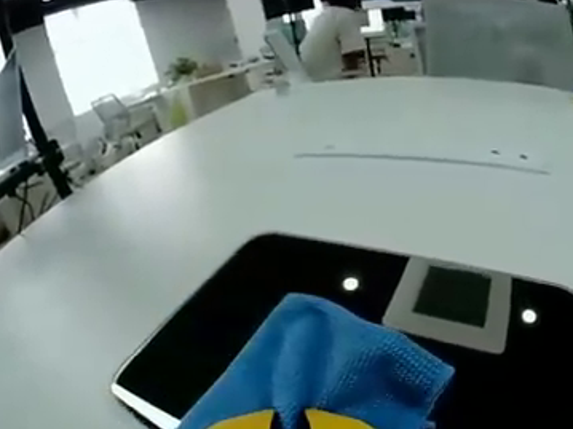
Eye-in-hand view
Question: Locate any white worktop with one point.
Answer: [61, 334]

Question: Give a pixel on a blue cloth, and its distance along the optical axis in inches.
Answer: [320, 369], 4 inches

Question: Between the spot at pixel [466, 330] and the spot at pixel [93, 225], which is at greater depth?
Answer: The spot at pixel [93, 225]

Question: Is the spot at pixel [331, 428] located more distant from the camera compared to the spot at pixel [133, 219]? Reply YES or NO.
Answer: NO

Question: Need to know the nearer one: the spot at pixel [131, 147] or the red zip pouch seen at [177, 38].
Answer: Not in view

